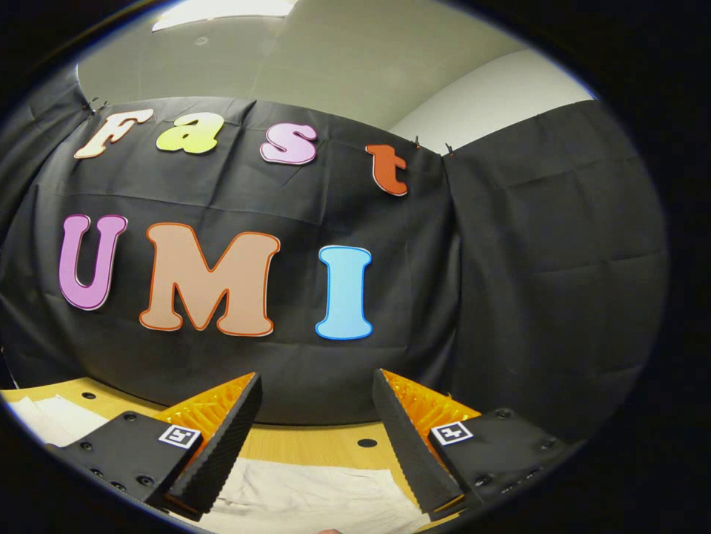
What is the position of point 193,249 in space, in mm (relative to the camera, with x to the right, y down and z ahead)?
(-412, -55, 507)

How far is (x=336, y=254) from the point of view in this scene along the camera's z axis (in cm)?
67.5

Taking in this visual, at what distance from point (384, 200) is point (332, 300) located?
1.476ft

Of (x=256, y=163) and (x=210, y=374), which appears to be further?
(x=256, y=163)

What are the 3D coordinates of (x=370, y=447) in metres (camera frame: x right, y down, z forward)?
(0.069, 0.544, 0.464)

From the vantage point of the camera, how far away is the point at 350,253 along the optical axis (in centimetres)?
69.8

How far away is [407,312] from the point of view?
2.435 ft

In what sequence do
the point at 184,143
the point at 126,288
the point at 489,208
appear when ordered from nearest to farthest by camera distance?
the point at 126,288 < the point at 184,143 < the point at 489,208

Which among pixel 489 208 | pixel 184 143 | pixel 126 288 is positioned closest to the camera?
pixel 126 288

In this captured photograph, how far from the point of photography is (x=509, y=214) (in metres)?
0.758

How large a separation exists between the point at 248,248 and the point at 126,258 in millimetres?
366

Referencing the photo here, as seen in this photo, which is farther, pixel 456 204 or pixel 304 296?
pixel 456 204

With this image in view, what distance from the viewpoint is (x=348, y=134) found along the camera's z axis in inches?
33.10

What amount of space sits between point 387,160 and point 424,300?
0.628 metres

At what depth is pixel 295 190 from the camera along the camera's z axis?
67.5 centimetres

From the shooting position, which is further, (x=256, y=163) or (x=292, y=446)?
(x=256, y=163)

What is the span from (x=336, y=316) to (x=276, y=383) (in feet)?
0.868

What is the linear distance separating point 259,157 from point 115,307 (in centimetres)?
68.7

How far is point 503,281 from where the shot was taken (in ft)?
2.467

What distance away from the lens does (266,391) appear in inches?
20.19

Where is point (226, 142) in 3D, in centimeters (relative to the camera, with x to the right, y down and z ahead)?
(-41.1, -48.3, 60.8)

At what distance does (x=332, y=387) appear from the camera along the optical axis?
0.583 metres

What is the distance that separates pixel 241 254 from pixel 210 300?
159mm
